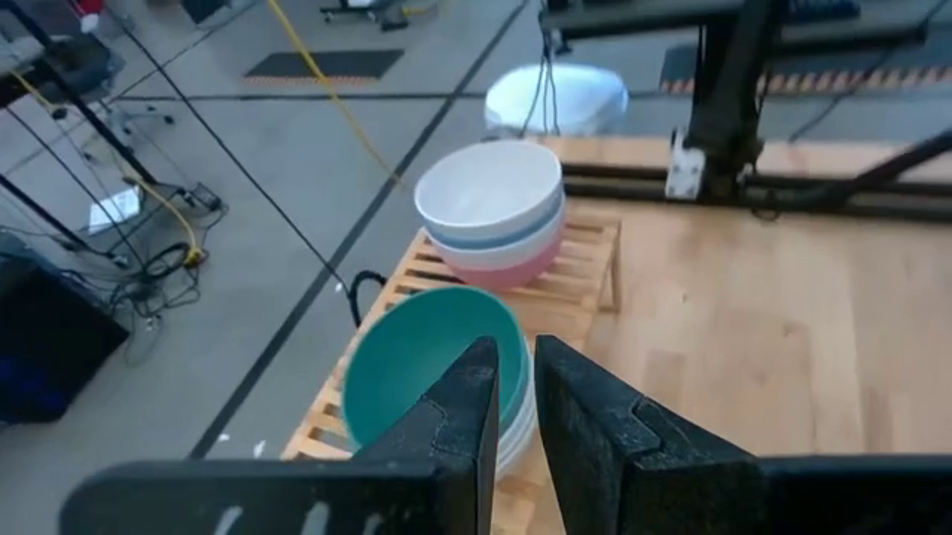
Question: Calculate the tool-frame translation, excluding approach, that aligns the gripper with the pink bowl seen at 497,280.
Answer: Right: 0.7 centimeters, then down: 12.4 centimeters.

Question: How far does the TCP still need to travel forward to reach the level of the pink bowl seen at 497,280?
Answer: 37.5 centimeters.

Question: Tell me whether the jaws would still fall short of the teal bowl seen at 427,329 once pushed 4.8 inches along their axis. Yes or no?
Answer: Yes.

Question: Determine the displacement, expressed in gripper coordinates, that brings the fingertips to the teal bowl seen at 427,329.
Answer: Left: 5.6 centimeters, then down: 13.2 centimeters, then forward: 27.8 centimeters.

